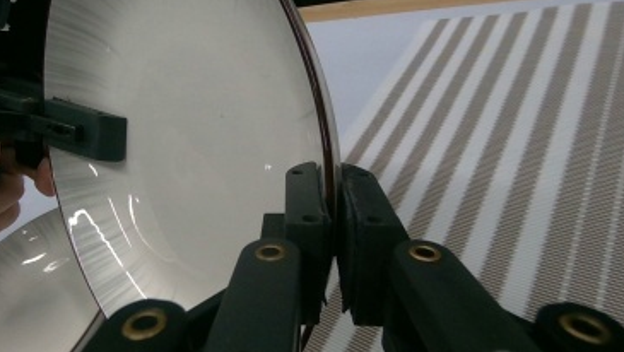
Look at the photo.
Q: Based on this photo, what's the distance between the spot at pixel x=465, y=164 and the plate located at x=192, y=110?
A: 6.8 inches
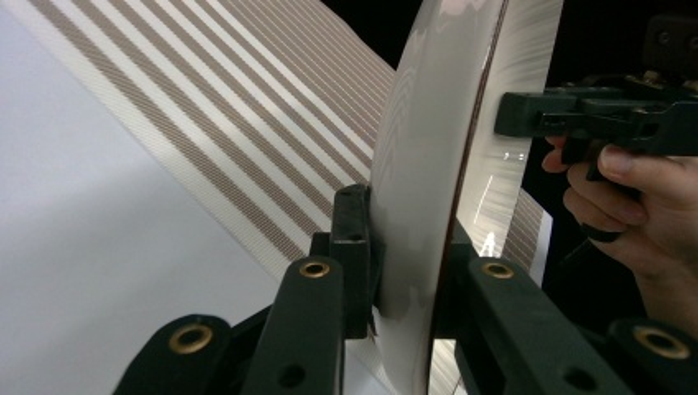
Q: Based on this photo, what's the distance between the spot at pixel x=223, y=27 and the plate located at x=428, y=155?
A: 11.5 inches
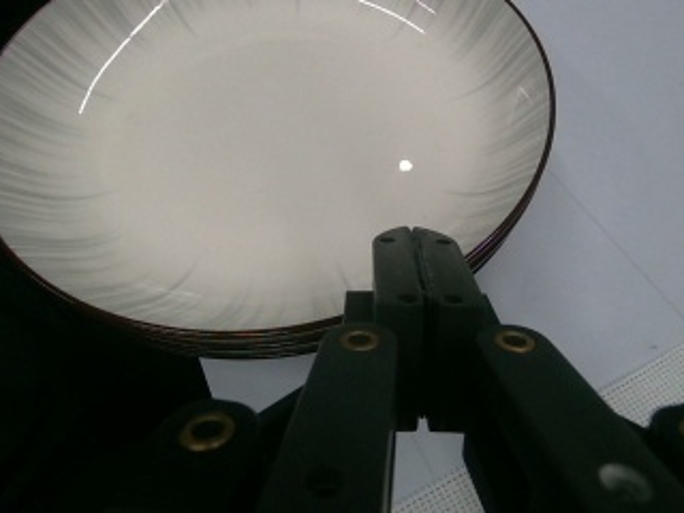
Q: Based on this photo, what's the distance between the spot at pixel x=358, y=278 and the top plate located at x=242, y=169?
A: 2.6 inches
